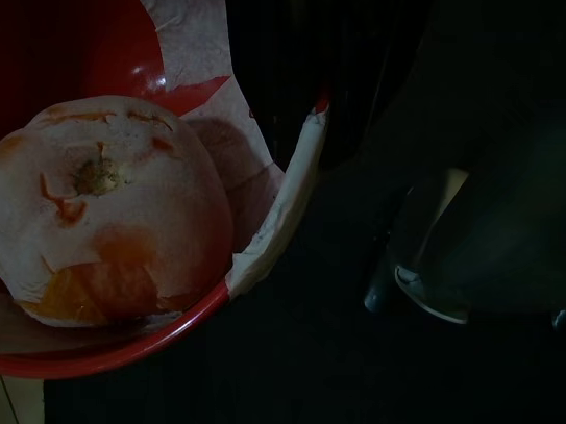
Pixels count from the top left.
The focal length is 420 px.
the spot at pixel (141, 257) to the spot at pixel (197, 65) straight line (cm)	8.1
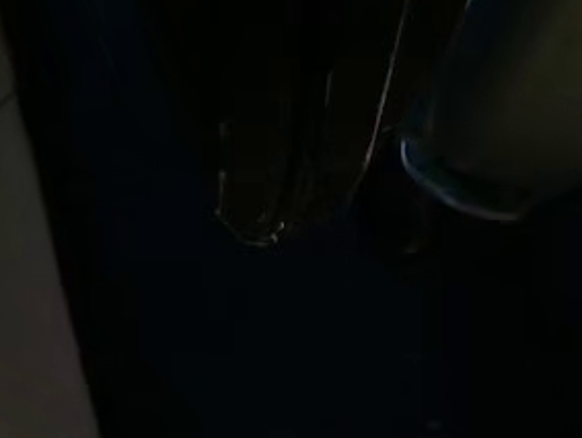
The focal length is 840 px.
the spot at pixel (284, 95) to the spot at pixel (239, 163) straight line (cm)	1.2
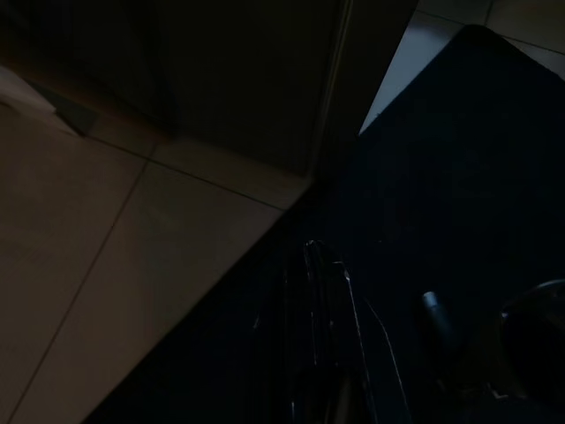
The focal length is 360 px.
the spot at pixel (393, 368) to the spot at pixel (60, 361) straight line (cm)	80.9
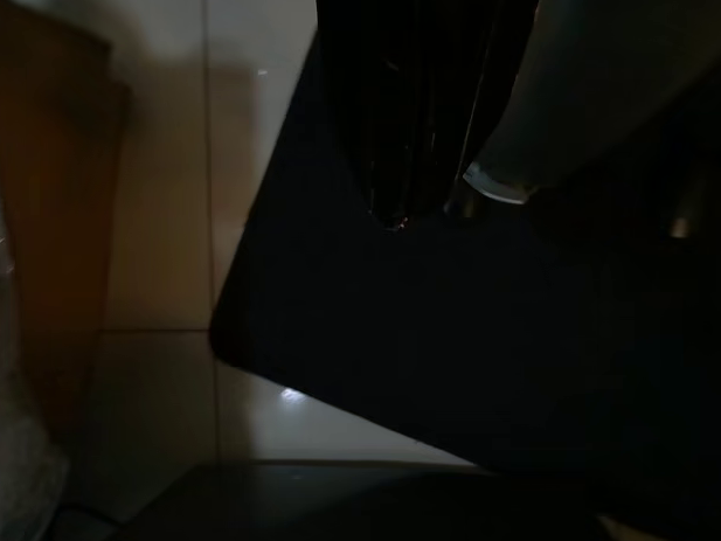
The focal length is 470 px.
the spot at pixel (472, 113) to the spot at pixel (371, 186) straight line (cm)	2.4
